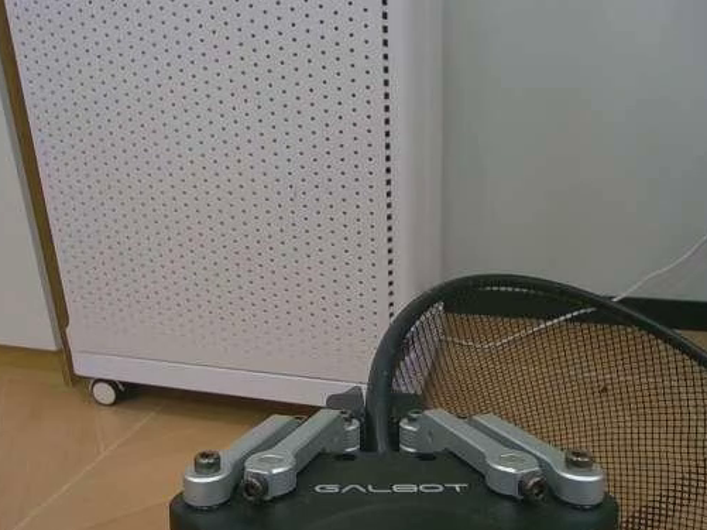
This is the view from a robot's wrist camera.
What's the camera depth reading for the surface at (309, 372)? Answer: It's 75.9 cm away.
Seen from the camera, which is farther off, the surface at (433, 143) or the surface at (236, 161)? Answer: The surface at (433, 143) lies farther out.
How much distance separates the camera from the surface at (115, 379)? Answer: 86.8 cm or so.
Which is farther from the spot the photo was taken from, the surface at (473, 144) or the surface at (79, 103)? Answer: Looks like the surface at (473, 144).
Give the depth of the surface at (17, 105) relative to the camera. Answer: Depth: 81.4 cm.
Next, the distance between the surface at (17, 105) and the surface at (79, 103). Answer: That's roughly 14.9 cm.
